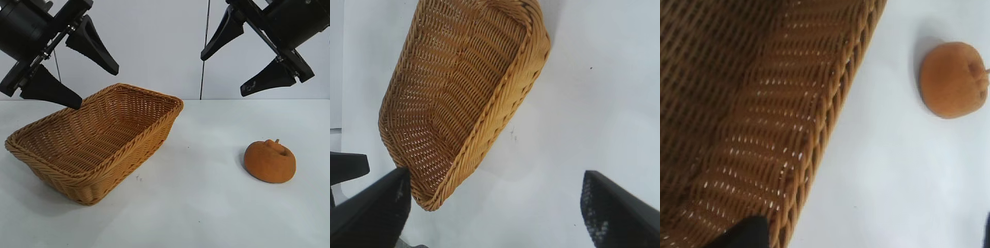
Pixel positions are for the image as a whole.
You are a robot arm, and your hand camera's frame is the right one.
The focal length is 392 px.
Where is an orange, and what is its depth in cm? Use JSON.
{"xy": [953, 79], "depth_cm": 40.1}
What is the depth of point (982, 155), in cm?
52.5
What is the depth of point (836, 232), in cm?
36.3
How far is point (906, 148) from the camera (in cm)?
42.2
